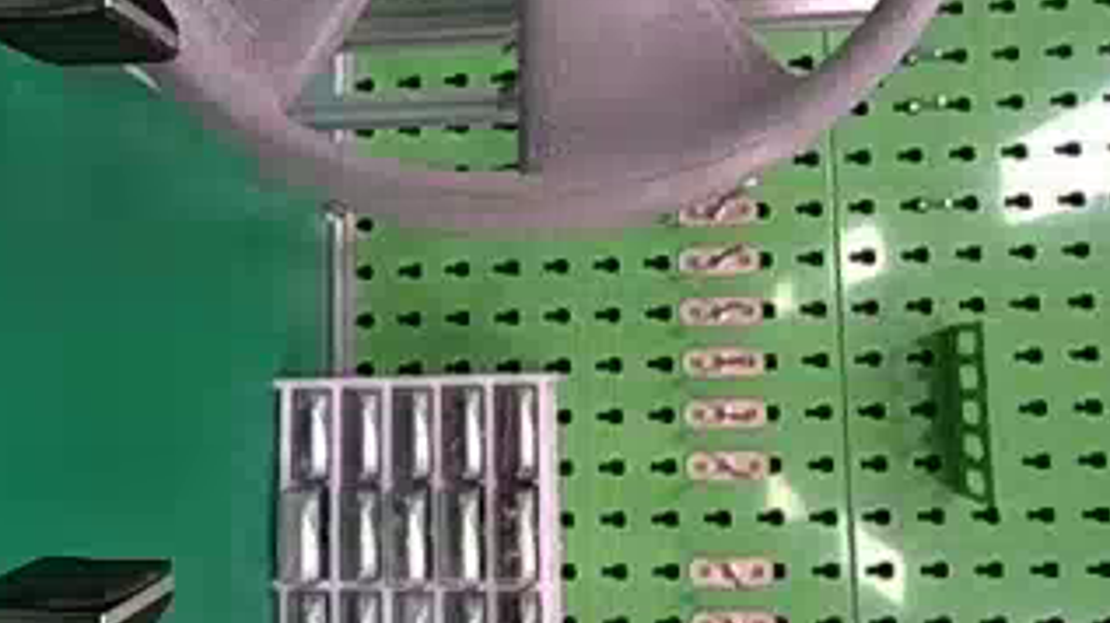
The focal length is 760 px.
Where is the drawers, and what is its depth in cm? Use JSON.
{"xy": [414, 582], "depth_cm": 57.8}
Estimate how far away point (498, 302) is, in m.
0.755
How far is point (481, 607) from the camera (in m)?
0.578
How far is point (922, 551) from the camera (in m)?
0.697
